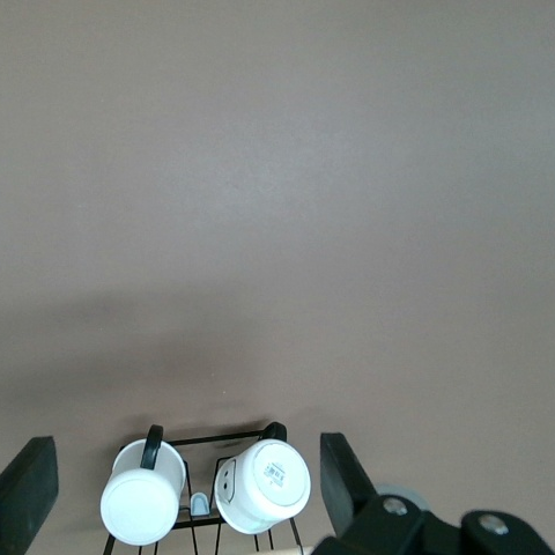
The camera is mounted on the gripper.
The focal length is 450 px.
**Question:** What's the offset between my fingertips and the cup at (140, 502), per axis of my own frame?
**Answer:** The cup at (140, 502) is 73 millimeters to the left, 223 millimeters down and 304 millimeters forward.

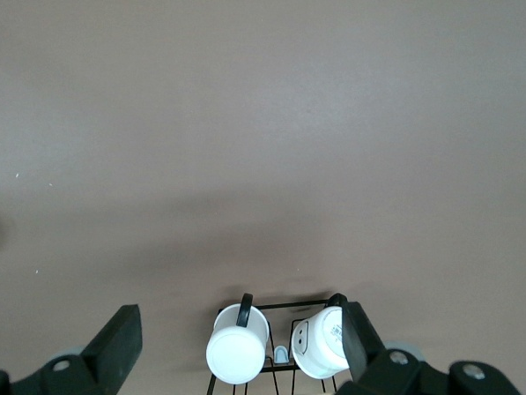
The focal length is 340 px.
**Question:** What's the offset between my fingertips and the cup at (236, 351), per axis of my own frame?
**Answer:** The cup at (236, 351) is 27 millimeters to the left, 220 millimeters down and 307 millimeters forward.

